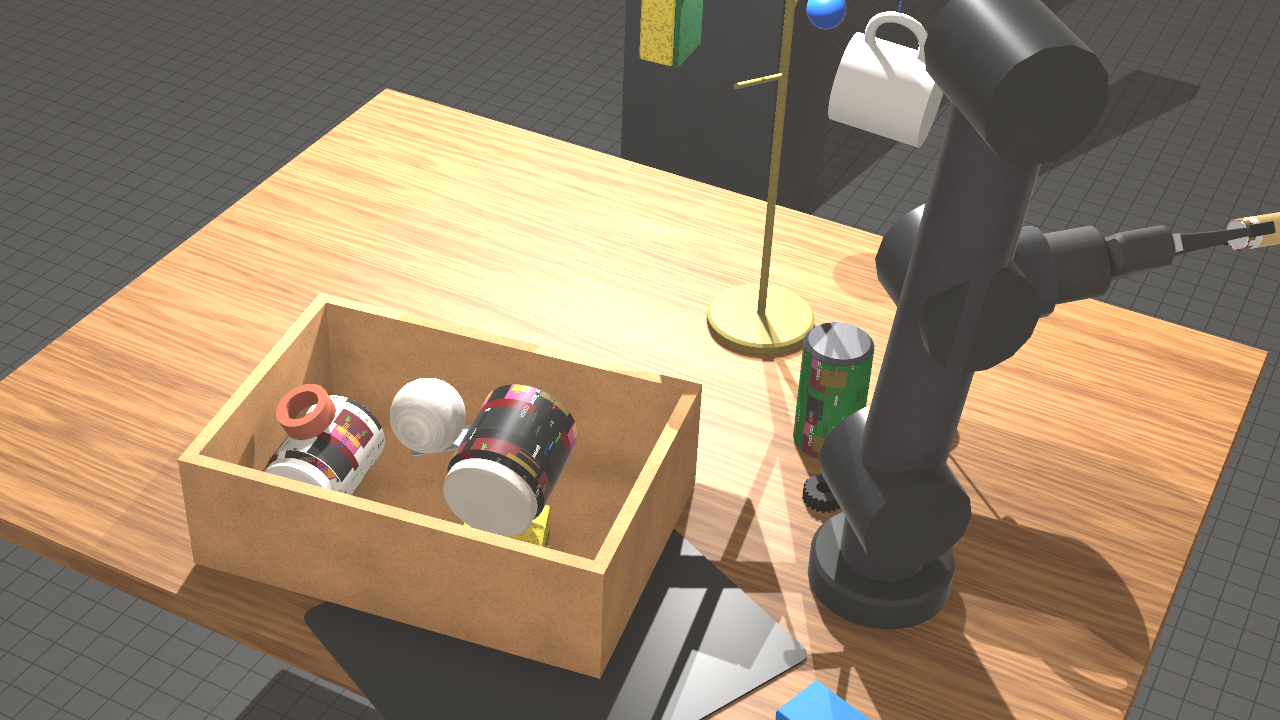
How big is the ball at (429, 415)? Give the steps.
Real size: about 6.5 cm
Edges: (390, 415), (465, 415)
Apparent size = 465 - 390 = 75 px
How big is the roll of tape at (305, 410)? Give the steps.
Real size: about 4.7 cm
Edges: (283, 426), (328, 396)
Apparent size = sqrt((328 - 283)^2 + (426 - 396)^2) = 54 px
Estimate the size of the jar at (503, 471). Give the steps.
Real size: about 12.9 cm
Edges: (475, 527), (544, 391)
Apparent size = sqrt((544 - 475)^2 + (527 - 391)^2) = 153 px
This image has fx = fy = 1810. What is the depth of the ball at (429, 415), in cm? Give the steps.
Distance from the camera = focal length * real size / apparent size = 1810 * 6.5 / 75 = 156.9 cm
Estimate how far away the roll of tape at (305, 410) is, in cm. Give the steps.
Distance from the camera = focal length * real size / apparent size = 1810 * 4.7 / 54 = 157.5 cm
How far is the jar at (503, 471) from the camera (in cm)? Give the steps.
Distance from the camera = focal length * real size / apparent size = 1810 * 12.9 / 153 = 152.6 cm
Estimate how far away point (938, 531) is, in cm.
150.9
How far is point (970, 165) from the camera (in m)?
1.321
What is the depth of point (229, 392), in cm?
178.3
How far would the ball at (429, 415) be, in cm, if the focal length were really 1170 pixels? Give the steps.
Distance from the camera = focal length * real size / apparent size = 1170 * 6.5 / 75 = 101.4 cm
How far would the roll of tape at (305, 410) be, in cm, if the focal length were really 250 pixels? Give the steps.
Distance from the camera = focal length * real size / apparent size = 250 * 4.7 / 54 = 21.8 cm
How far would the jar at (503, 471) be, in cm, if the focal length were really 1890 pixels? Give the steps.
Distance from the camera = focal length * real size / apparent size = 1890 * 12.9 / 153 = 159.4 cm
